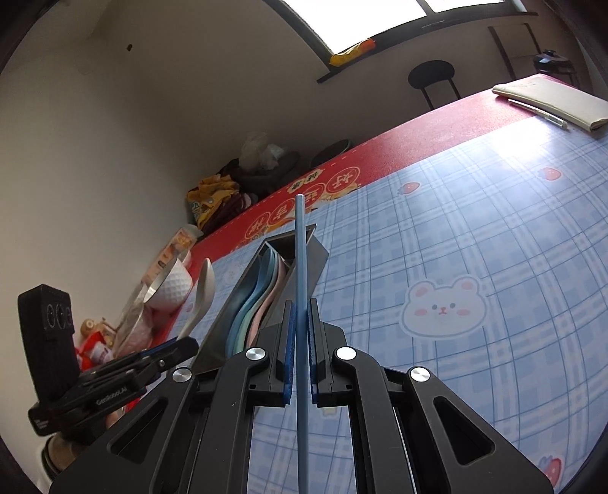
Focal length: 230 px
The spot at pixel (274, 90) or the spot at pixel (420, 80), which one's closer?
Answer: The spot at pixel (420, 80)
Depth check: which is nearer the camera, the spot at pixel (336, 74) or the spot at pixel (413, 253)?
Answer: The spot at pixel (413, 253)
Which of the spot at pixel (390, 375) and the spot at pixel (144, 127) is the camera farther from?
Answer: The spot at pixel (144, 127)
Measure the spot at pixel (144, 127) to the spot at pixel (420, 80), straight line.
Answer: Approx. 1.391 metres
What depth would a depth sensor at the camera report for the spot at pixel (306, 103)?
Answer: Approx. 1.012 metres
The spot at pixel (336, 74) to the spot at pixel (390, 375), how far?
Answer: Approx. 1.219 metres
